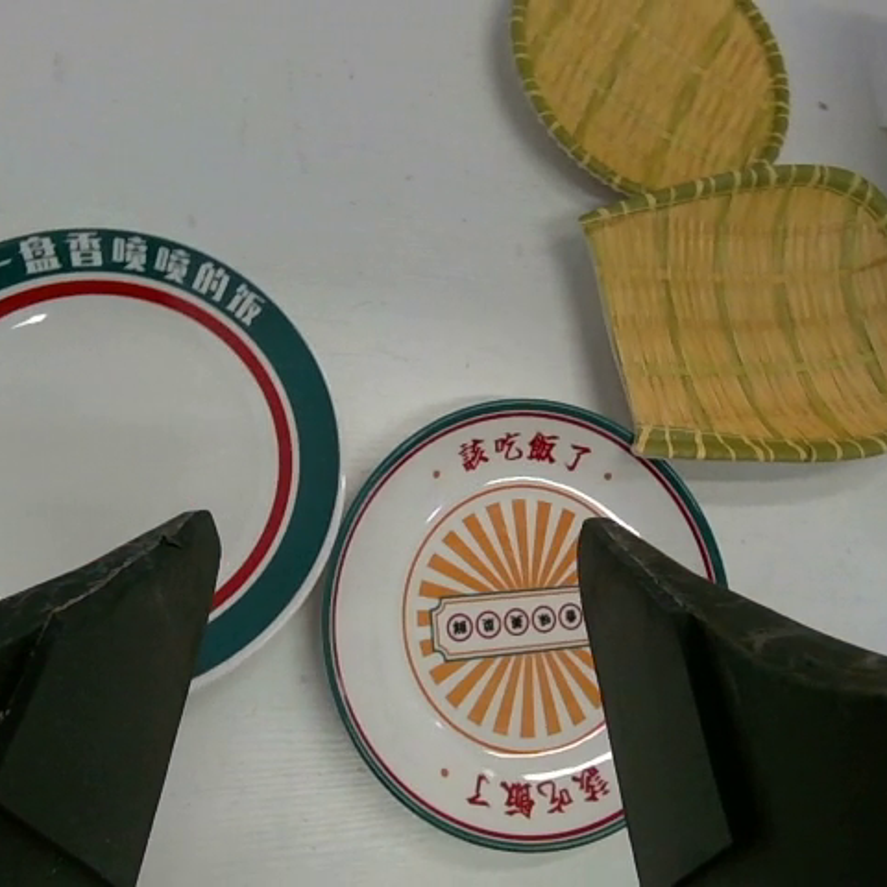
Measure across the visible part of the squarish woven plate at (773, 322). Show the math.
Actual size ≈ 16.0 cm
Edge pixels: (737, 171), (804, 461)
Size in the image = sqrt((804 - 737)^2 + (461 - 171)^2) = 298 px
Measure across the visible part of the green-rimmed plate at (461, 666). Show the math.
Actual size ≈ 19.5 cm
Edge pixels: (423, 816), (591, 413)
Size in the image = sqrt((591 - 423)^2 + (816 - 413)^2) = 437 px
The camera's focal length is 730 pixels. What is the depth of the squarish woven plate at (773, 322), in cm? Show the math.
Distance from the camera = focal length * actual size / size in the image = 730 * 16.0 / 298 = 39.2 cm
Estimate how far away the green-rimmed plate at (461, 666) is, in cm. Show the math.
Distance from the camera = focal length * actual size / size in the image = 730 * 19.5 / 437 = 32.6 cm
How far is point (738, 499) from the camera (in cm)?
39.2
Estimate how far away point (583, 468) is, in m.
0.360
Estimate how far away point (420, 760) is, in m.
0.310
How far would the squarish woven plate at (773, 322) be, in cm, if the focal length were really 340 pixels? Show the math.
Distance from the camera = focal length * actual size / size in the image = 340 * 16.0 / 298 = 18.3 cm
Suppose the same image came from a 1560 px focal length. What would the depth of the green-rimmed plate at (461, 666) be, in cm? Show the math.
Distance from the camera = focal length * actual size / size in the image = 1560 * 19.5 / 437 = 69.6 cm
